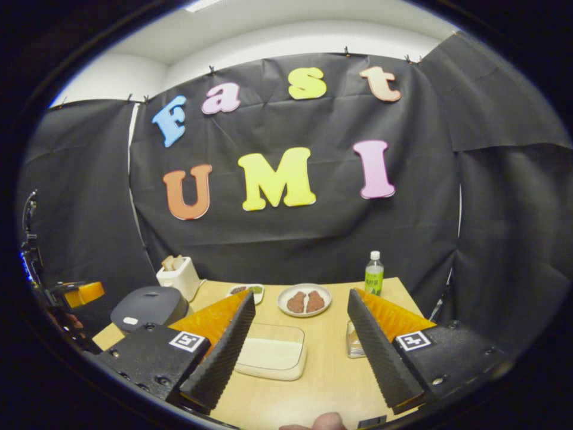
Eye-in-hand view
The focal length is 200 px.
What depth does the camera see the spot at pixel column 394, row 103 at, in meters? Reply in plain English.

The camera is separated from the spot at pixel column 394, row 103 by 0.735 meters.

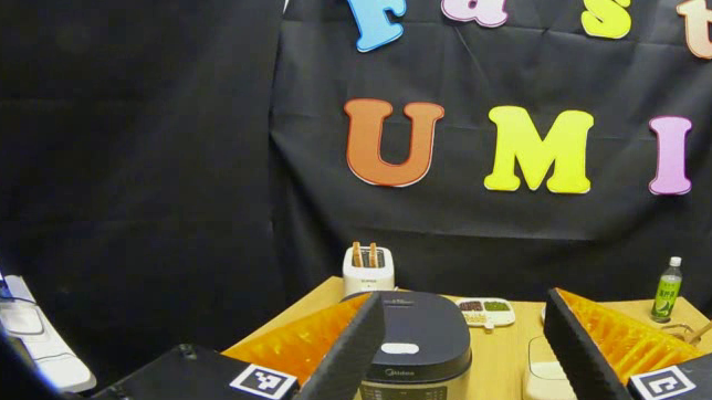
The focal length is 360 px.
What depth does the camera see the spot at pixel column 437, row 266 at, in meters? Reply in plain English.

The camera is separated from the spot at pixel column 437, row 266 by 1.064 meters.

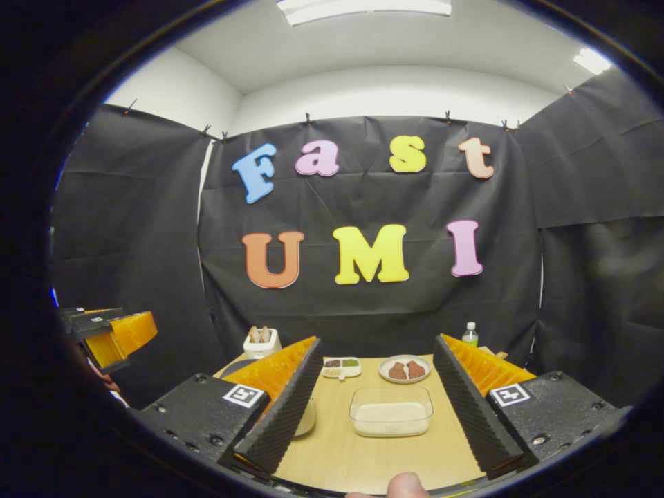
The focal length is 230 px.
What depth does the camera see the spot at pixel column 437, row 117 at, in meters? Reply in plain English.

The camera is separated from the spot at pixel column 437, row 117 by 1.038 meters.

